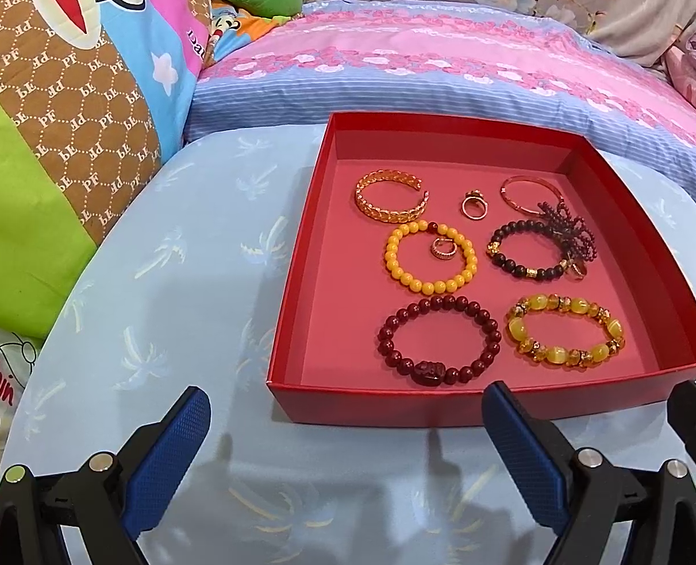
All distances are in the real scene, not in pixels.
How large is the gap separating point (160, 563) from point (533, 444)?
0.567ft

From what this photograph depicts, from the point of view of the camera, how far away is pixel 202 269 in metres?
0.235

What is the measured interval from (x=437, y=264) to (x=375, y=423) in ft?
0.372

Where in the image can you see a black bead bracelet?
[527,251]

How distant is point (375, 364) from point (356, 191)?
0.139m

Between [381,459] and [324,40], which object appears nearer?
[381,459]

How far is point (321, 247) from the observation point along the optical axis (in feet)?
0.776

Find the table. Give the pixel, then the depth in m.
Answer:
[205, 280], 0.228 m

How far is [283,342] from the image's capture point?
14.5 centimetres

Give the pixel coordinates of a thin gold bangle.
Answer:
[530, 191]

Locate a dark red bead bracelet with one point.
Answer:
(438, 340)

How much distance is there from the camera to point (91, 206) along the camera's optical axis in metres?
0.254

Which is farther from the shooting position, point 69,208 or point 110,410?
point 69,208

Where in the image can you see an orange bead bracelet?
(429, 263)

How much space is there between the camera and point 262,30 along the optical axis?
59.5cm

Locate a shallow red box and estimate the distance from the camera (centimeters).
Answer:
[377, 403], 13.2 centimeters

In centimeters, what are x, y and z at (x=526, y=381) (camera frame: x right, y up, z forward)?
(9.7, -5.3, 16.9)

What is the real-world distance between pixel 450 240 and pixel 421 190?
6.2cm

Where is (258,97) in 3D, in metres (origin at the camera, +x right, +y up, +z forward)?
(-0.113, 0.235, 0.396)

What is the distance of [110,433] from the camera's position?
156 millimetres

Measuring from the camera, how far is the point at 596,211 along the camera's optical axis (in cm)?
24.7

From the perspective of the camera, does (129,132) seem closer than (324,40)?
Yes

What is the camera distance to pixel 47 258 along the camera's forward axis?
0.700 ft
